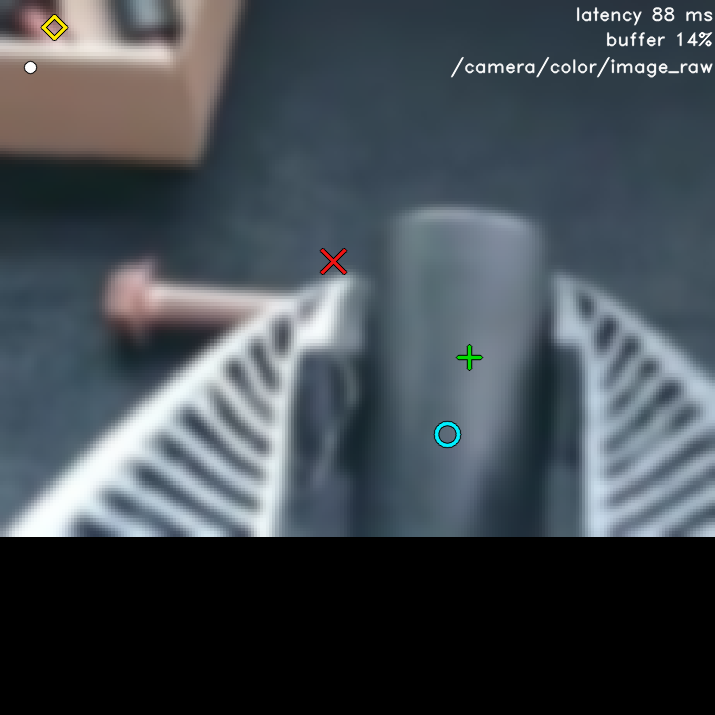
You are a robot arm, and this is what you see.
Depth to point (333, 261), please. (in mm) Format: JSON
{"answer_mm": 314}
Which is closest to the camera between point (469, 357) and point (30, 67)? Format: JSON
{"answer": "point (469, 357)"}
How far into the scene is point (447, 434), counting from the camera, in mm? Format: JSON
{"answer_mm": 121}
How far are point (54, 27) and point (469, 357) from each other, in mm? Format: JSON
{"answer_mm": 265}
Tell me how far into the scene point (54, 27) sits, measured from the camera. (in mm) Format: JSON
{"answer_mm": 356}
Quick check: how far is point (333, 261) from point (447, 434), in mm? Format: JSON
{"answer_mm": 194}
